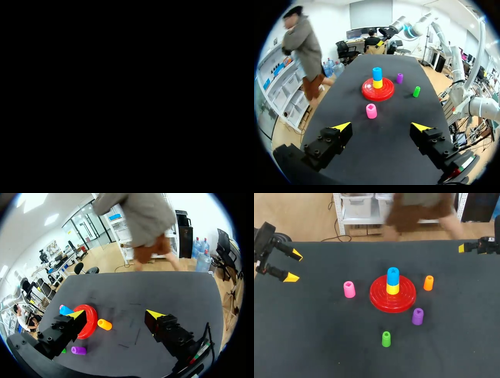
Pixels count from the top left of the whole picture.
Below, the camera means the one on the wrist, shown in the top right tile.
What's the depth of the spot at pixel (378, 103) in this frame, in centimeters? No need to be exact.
38 centimeters
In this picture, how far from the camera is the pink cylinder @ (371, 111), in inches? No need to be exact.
11 inches
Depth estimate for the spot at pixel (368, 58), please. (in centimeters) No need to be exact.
79 centimeters
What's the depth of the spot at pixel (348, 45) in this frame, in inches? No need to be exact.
103 inches
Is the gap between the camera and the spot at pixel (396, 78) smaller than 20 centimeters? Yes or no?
No
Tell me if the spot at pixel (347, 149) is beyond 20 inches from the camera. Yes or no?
No
